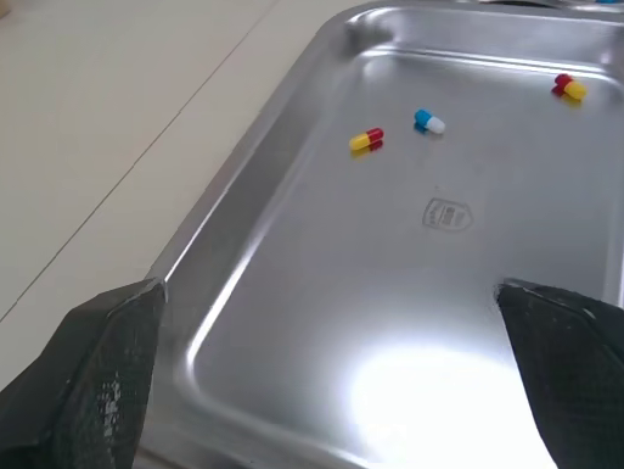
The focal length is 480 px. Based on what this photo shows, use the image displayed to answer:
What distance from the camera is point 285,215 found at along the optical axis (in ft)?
0.839

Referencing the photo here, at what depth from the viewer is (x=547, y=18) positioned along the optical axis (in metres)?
0.283

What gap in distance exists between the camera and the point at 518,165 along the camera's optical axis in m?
0.256

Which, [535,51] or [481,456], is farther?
[535,51]

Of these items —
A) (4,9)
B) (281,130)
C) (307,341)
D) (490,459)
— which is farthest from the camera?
(4,9)

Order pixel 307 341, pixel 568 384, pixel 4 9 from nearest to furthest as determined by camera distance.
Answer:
pixel 568 384, pixel 307 341, pixel 4 9

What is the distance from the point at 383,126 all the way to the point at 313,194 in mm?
66

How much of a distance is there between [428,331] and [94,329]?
16.2cm

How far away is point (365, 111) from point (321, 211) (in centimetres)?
8.4

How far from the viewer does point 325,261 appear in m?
0.234

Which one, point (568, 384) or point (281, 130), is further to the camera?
point (281, 130)

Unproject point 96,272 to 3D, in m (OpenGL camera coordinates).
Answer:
(-0.113, -0.020, -0.245)

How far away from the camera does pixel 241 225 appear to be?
25.1 centimetres

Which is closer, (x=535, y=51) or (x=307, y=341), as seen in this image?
(x=307, y=341)

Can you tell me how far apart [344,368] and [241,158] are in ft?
0.410

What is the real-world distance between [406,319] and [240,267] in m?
0.085

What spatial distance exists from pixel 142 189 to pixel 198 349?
0.113m

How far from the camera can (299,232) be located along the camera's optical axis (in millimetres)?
247

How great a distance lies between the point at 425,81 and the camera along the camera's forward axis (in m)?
0.310

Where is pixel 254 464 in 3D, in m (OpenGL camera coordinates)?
(-0.020, -0.082, -0.166)

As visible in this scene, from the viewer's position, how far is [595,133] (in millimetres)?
257

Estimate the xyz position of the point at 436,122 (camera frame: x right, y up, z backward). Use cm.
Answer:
(7.1, 6.4, -27.8)

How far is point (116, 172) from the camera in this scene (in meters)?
0.294
